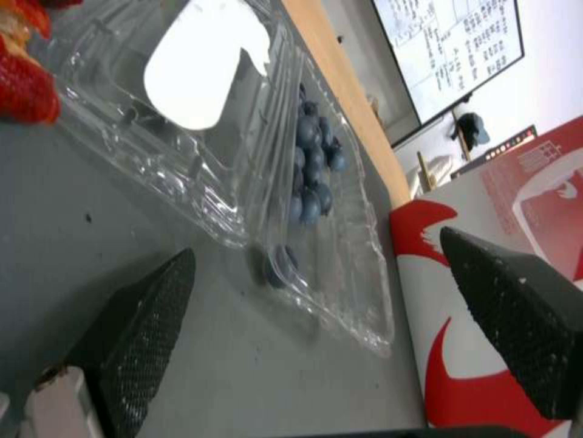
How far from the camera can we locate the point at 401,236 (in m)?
0.452

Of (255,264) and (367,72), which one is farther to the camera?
(367,72)

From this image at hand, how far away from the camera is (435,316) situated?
14.44 inches

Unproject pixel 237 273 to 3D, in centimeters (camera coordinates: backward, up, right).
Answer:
(-15.5, -2.1, -2.8)

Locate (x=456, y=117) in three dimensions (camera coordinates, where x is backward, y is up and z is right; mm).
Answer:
(-2906, 767, 1638)

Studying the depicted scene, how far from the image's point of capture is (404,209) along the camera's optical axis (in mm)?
474

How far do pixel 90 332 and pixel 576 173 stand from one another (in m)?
0.436

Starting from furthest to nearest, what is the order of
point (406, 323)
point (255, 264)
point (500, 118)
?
point (500, 118)
point (406, 323)
point (255, 264)

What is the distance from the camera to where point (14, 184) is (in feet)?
0.286

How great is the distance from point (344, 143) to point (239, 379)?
0.722 ft

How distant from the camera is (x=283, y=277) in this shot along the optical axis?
15.0 cm

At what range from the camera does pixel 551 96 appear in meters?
2.710

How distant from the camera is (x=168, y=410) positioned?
10.4cm

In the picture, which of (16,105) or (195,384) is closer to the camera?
(16,105)

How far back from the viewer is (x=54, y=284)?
0.088 m

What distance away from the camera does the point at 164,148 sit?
0.139m

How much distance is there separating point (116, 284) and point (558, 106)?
379.9 centimetres

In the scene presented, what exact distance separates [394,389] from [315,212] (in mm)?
172

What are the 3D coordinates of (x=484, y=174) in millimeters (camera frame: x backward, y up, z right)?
(-412, 49, 273)

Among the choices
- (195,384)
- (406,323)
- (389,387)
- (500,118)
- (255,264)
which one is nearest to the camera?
(195,384)

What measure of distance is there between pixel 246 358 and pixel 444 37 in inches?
114.65

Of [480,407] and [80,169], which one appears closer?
[80,169]
